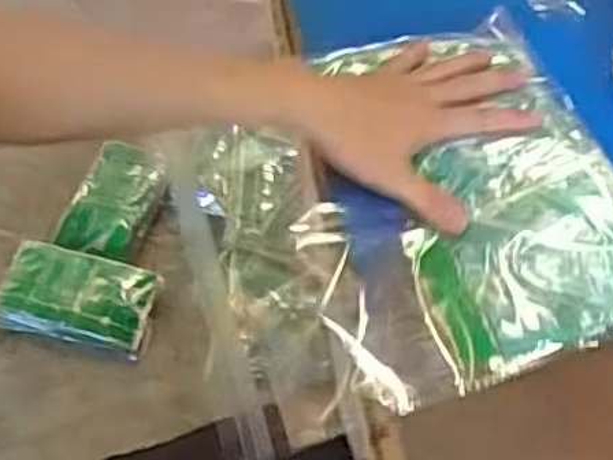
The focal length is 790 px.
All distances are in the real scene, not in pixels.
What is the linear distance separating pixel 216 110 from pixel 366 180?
0.115 m

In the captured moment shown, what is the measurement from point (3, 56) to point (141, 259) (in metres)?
0.996

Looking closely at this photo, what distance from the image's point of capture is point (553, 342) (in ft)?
1.620

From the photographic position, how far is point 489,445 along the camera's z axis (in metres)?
0.458

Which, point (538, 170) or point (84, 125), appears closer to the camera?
point (84, 125)

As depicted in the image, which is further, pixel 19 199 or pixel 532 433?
pixel 19 199

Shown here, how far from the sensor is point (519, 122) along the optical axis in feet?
1.902

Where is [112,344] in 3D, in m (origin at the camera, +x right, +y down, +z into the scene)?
(-0.325, 0.192, 1.304)

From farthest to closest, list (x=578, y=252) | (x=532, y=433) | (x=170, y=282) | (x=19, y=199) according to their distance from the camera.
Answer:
1. (x=19, y=199)
2. (x=170, y=282)
3. (x=578, y=252)
4. (x=532, y=433)

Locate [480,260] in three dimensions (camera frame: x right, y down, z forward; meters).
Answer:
(0.116, 0.021, 0.529)

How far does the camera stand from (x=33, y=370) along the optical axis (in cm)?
129.3

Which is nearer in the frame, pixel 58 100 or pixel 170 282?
pixel 58 100

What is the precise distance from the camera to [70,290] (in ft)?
4.372

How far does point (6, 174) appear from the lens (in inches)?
63.81

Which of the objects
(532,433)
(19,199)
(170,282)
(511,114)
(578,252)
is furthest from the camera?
(19,199)

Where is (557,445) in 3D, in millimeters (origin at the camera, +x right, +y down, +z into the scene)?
(144, 124, 460)

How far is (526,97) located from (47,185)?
1.254 meters

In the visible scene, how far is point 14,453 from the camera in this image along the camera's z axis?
1.216 metres

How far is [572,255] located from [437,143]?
123 mm

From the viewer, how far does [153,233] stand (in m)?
1.447

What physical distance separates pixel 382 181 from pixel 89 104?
0.203 meters

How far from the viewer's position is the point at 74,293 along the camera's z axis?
132.8cm

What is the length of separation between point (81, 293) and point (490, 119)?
3.046 ft
